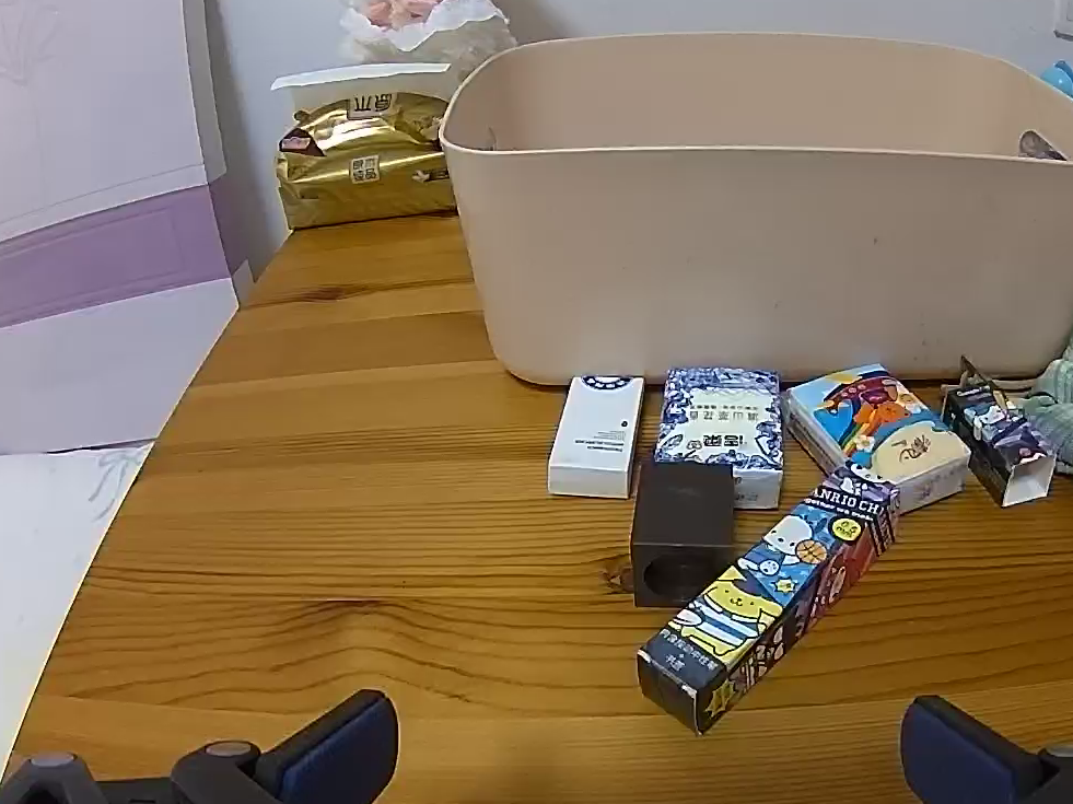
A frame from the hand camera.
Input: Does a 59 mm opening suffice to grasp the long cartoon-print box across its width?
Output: yes
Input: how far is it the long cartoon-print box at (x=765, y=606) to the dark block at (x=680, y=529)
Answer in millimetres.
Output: 37 mm
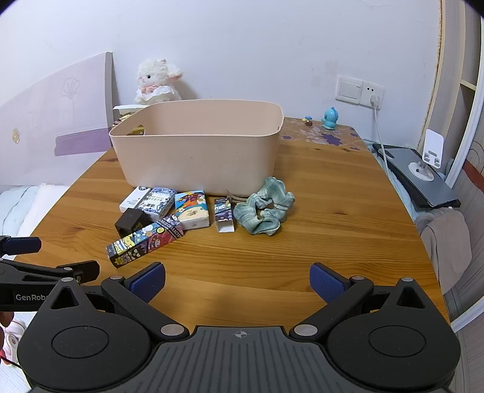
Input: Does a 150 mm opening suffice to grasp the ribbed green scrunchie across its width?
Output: yes
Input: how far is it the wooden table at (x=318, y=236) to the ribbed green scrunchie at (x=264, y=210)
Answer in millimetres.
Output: 87 mm
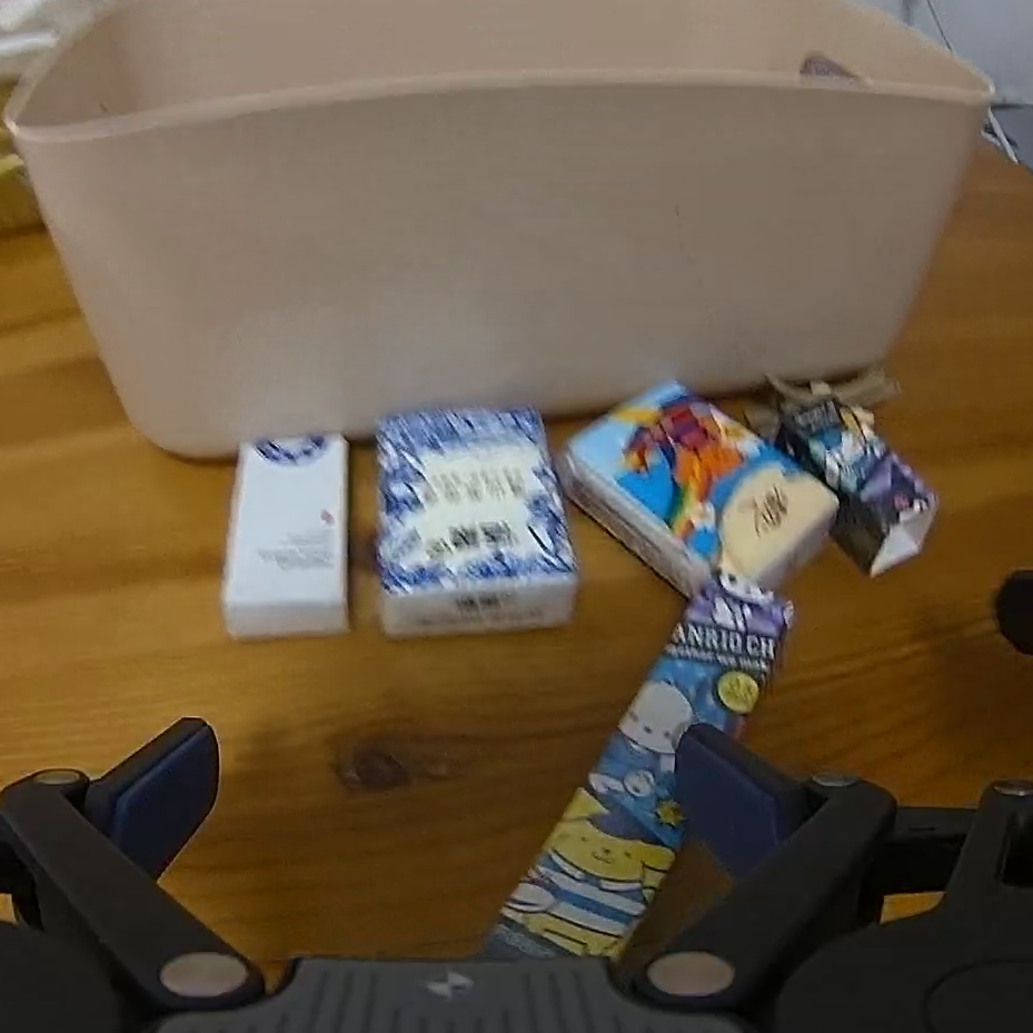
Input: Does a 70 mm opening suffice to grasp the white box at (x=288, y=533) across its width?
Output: yes
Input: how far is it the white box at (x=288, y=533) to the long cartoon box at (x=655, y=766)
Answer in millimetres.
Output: 111 mm
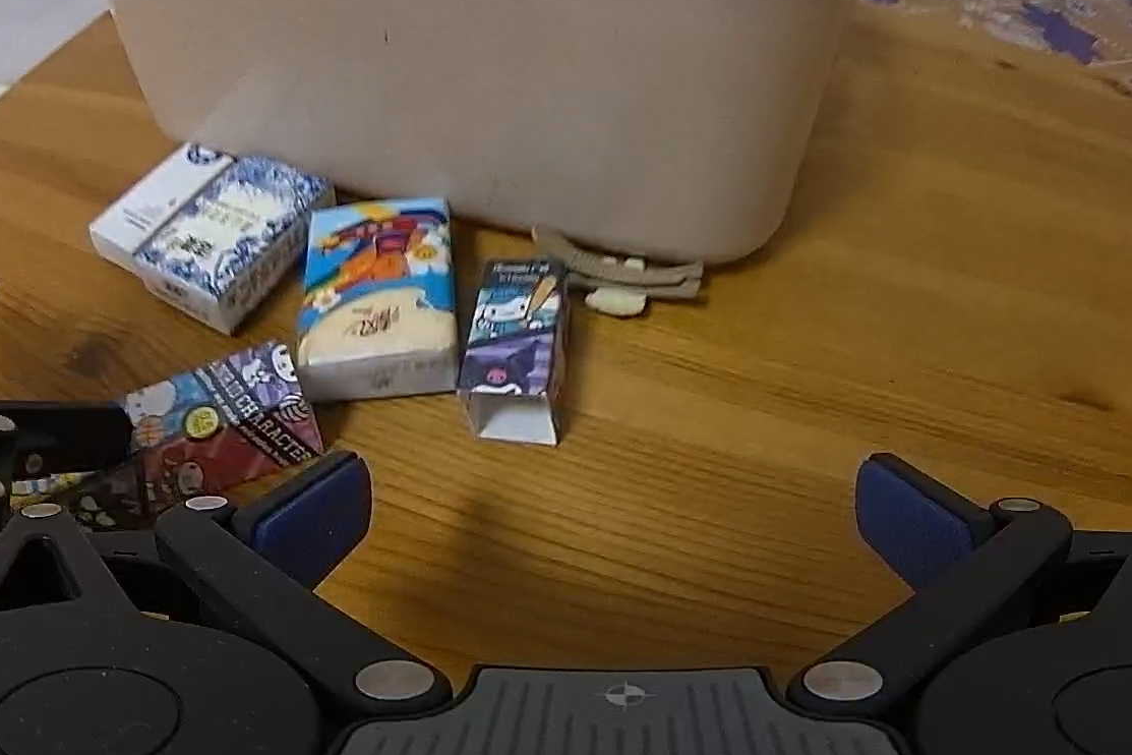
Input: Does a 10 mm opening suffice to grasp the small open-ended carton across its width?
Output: no
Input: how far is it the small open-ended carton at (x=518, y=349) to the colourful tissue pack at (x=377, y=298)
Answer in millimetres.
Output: 47 mm
